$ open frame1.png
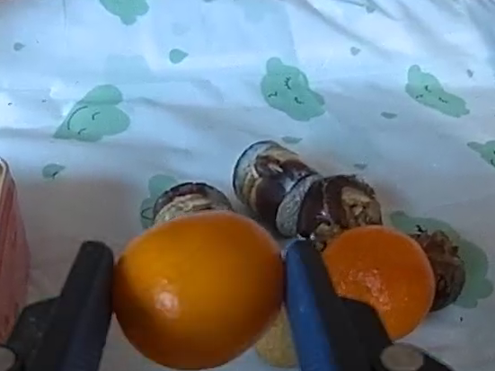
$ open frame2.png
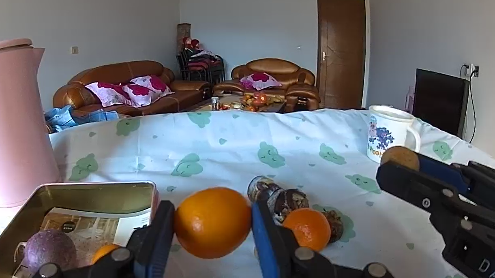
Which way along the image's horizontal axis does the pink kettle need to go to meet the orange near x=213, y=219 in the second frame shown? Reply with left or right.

Right

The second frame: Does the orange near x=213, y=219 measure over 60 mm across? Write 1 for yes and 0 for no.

0

